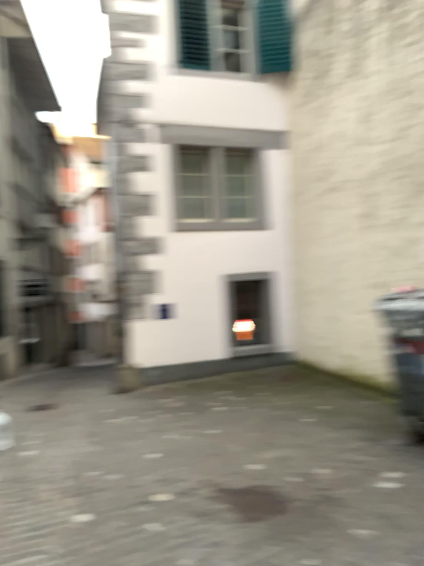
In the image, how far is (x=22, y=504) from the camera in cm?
378

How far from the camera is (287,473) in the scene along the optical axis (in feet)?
12.3

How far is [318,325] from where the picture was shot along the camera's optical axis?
217 cm

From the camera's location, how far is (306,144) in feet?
8.49

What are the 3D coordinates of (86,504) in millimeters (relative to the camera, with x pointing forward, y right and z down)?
(3604, -956, 1679)

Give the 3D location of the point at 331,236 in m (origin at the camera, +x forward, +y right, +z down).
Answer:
(1.93, 0.48, -0.18)

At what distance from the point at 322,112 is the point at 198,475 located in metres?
2.96

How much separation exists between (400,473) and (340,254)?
2.39 metres

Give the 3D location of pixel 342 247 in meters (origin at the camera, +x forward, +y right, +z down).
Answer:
(1.81, 0.49, -0.13)

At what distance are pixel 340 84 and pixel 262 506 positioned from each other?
2.66 meters

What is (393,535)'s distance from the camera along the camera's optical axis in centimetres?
270

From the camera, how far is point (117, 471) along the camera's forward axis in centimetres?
420

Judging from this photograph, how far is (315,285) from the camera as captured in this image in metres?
2.21

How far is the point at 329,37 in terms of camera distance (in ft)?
7.68

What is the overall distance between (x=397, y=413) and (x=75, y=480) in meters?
3.03

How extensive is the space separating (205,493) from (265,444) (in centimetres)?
106

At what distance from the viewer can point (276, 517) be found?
10.0 ft
